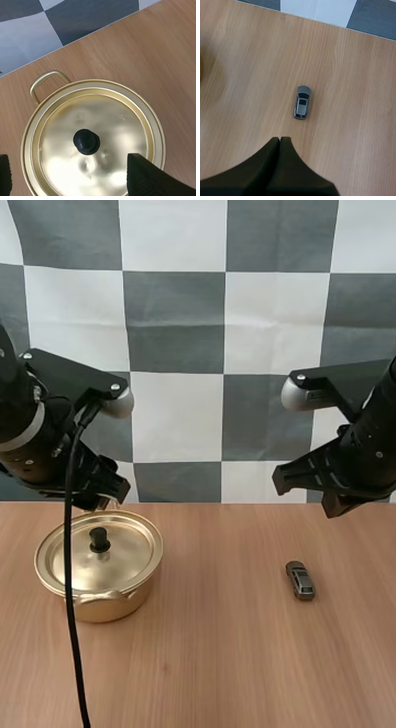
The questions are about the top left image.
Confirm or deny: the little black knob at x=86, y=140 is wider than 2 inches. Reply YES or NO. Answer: NO
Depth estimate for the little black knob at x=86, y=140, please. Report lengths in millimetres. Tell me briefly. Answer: In this image, the depth of the little black knob at x=86, y=140 is roughly 223 millimetres.
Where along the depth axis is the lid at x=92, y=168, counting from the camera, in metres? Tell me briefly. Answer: The lid at x=92, y=168 lies at roughly 0.233 metres from the camera.
